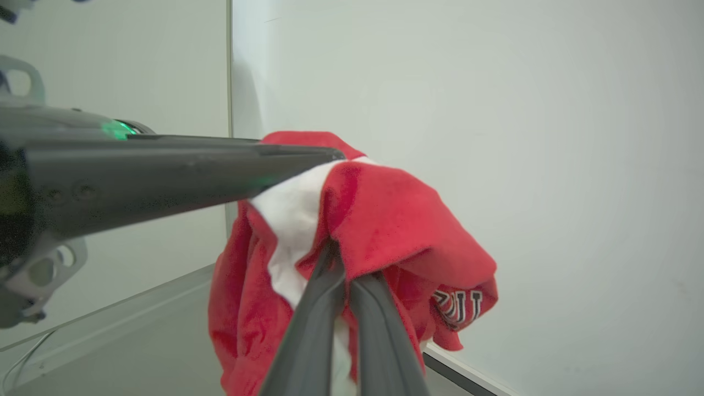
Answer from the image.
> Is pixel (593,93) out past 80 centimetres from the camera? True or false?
false
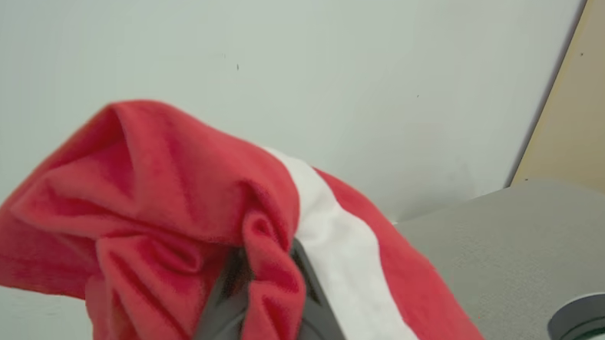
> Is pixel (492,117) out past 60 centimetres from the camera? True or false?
true
